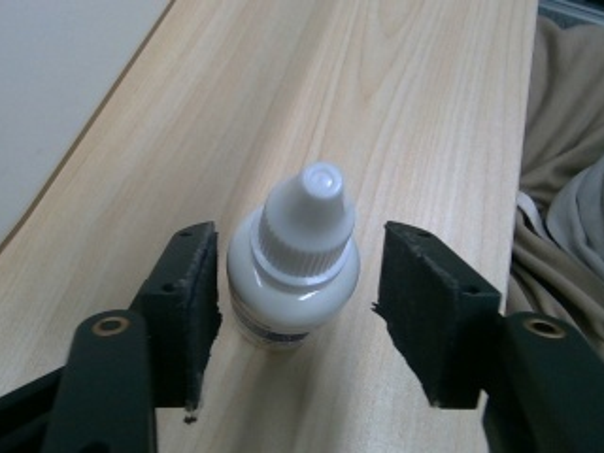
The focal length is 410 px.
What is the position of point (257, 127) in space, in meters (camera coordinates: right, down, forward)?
(-0.019, -0.041, 0.168)

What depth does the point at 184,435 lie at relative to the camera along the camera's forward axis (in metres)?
0.12

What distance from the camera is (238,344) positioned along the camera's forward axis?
134 millimetres

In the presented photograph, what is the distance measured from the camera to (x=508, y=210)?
17.1cm

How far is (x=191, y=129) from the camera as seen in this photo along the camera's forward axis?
0.533ft

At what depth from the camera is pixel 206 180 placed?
0.509ft

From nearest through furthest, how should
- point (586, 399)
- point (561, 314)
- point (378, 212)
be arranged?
point (586, 399) < point (378, 212) < point (561, 314)

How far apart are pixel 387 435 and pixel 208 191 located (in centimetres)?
10.3

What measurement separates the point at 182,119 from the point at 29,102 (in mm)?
59

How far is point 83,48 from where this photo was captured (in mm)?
130

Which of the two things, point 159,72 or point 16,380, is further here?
point 159,72

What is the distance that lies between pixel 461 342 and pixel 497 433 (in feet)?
0.05

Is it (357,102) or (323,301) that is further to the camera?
(357,102)

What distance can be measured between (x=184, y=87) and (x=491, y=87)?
139mm

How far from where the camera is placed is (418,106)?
0.18 metres

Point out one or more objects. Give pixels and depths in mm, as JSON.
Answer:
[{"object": "small white dropper bottle", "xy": [293, 274], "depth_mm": 69}]

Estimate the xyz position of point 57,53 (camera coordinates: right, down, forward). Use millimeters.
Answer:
(-75, -53, 118)

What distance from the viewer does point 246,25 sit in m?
0.19
